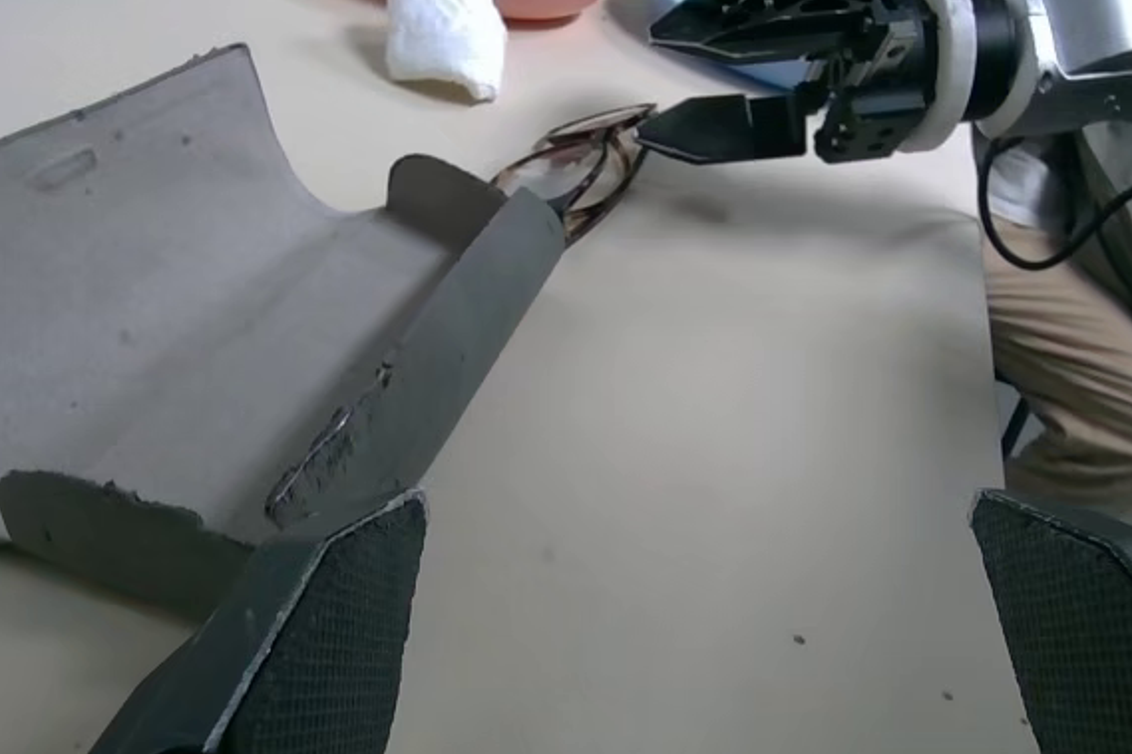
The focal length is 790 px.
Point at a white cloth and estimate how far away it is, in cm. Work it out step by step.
Position in the image: (448, 32)
Endpoints: (391, 31), (506, 35)
Size in the image = √((506 − 391)² + (35 − 31)²) = 115 px
Physical size ≈ 4.9 cm
Depth = focal length × physical size ÷ size in the image = 790 × 4.9 ÷ 115 = 33.7 cm
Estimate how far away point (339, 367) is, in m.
0.193
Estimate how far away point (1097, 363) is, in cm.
87.1
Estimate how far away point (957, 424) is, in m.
0.256
